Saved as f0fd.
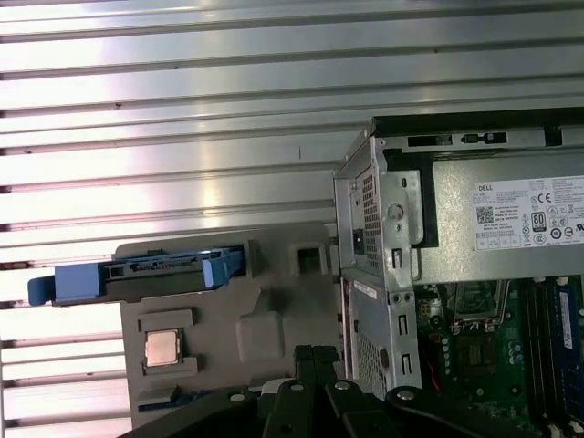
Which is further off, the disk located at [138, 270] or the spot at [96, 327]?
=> I think the spot at [96, 327].
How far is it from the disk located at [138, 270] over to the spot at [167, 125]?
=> ~21.2 cm
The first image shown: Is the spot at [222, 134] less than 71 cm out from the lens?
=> yep
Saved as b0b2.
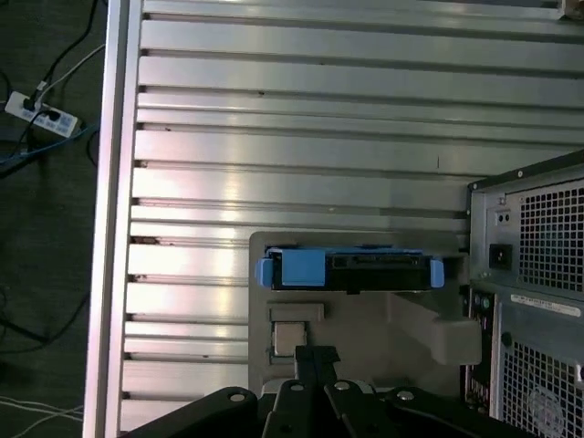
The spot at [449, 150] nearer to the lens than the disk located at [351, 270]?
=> nope
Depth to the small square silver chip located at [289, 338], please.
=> The camera is 35.8 cm from the small square silver chip located at [289, 338].
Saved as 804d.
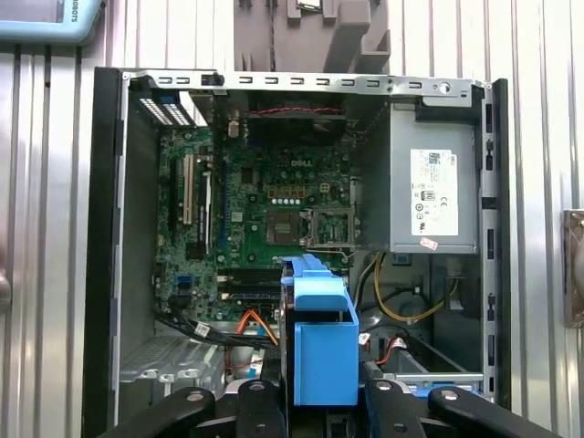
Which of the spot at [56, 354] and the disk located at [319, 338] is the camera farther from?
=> It would be the spot at [56, 354].
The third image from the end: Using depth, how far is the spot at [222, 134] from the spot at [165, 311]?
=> Roughly 19.1 cm in a straight line.
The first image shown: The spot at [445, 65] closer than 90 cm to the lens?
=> yep
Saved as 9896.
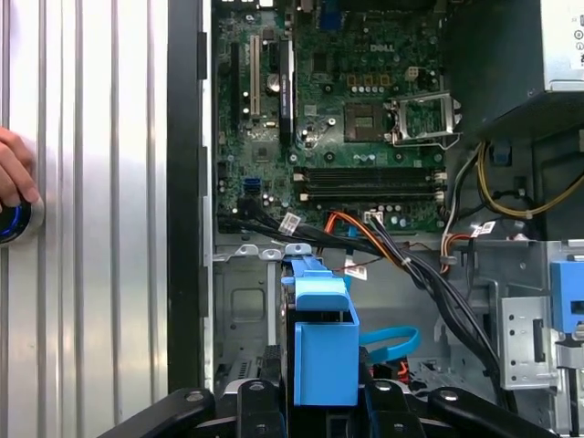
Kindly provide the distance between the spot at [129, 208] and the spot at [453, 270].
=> Estimated: 34.7 cm.
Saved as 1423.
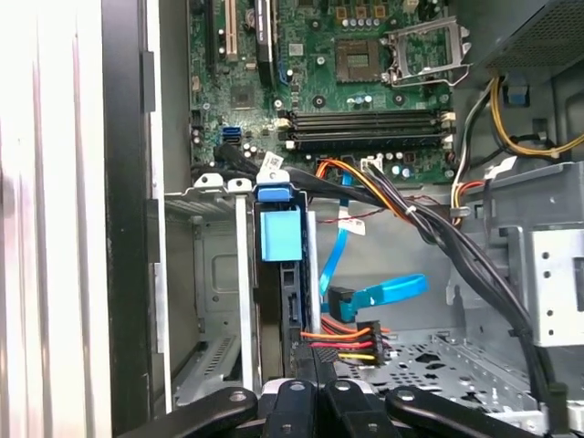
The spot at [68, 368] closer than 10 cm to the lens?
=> nope
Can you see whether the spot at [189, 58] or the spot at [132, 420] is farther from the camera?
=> The spot at [189, 58] is further.
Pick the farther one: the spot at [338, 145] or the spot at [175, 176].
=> The spot at [338, 145].
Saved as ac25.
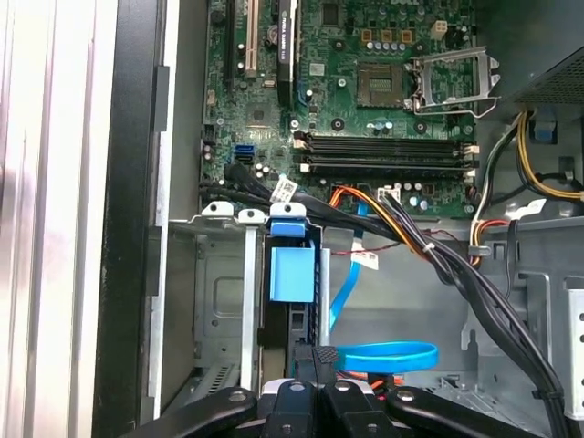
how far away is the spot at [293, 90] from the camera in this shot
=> It's about 29.0 cm away.
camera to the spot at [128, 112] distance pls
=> The spot at [128, 112] sits about 16.2 cm away.
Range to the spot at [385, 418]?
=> Maybe 9.3 cm.
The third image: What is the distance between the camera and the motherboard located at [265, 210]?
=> 46.1 cm, roughly.
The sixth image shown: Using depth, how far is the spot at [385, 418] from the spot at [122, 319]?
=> That's roughly 11.7 cm.
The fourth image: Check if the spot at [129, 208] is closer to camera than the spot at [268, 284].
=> nope
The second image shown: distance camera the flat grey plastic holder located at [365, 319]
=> It's about 37.0 cm away.
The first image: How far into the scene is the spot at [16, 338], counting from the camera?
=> Looks like 37.0 cm.
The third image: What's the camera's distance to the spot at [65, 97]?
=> I'd say 47.9 cm.
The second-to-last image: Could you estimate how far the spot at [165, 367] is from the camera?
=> Maybe 17.8 cm.
